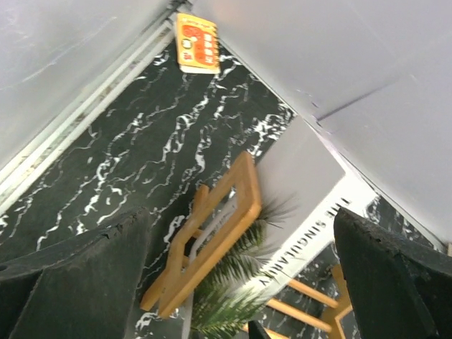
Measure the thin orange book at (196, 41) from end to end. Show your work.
Real size ≈ 11.2 cm
Opposite edges: (195, 16), (199, 72)
Size in the image = sqrt((199 - 195)^2 + (72 - 16)^2) = 56 px
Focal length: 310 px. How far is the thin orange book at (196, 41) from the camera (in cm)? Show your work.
Depth = focal length * real size / size in the image = 310 * 11.2 / 56 = 62.0 cm
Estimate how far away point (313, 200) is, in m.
0.279
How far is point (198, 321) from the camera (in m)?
0.337
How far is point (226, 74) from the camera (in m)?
0.628
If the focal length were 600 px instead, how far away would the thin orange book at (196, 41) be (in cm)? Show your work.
Depth = focal length * real size / size in the image = 600 * 11.2 / 56 = 120.0 cm
